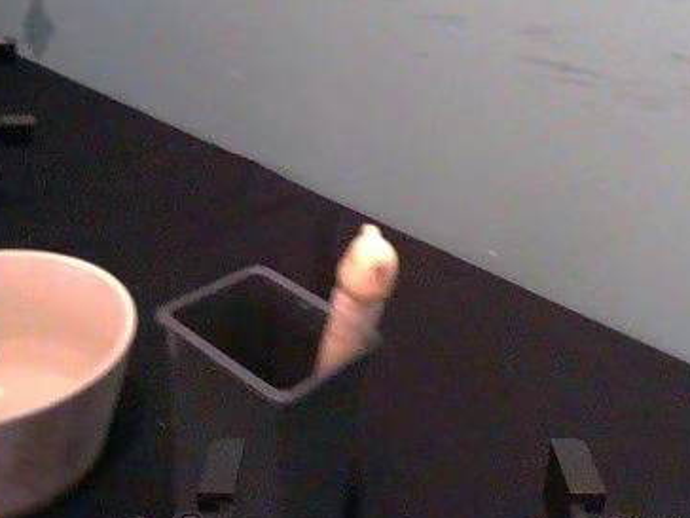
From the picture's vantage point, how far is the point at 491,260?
1.816 feet

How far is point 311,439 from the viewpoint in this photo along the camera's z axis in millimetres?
253

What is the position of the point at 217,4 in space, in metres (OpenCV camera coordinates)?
(-0.113, -0.225, 0.654)

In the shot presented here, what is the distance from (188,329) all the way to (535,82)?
1.026ft

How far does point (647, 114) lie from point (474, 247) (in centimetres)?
16.5

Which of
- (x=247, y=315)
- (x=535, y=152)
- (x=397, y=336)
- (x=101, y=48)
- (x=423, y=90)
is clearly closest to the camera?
(x=247, y=315)

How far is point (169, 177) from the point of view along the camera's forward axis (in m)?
0.64

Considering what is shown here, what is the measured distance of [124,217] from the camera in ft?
1.88

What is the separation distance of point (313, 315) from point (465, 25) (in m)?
0.31

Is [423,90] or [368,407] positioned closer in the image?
[368,407]

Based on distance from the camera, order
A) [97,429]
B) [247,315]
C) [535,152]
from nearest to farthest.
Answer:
[247,315]
[97,429]
[535,152]

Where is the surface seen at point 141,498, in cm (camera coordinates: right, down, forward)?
(-9.2, 10.8, 34.5)

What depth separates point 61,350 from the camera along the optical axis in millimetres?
387

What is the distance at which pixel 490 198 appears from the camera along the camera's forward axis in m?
0.54

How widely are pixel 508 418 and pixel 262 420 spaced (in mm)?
211

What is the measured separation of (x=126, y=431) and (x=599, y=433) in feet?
0.82

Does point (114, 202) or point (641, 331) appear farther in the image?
point (114, 202)

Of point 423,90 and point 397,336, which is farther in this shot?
point 423,90

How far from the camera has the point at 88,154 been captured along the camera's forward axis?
2.188 ft

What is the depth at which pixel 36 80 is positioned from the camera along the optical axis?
2.715ft

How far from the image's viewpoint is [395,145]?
1.893 feet

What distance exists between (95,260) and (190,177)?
15.1 centimetres

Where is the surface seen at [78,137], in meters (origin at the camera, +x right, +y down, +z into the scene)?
(-0.249, -0.114, 0.700)
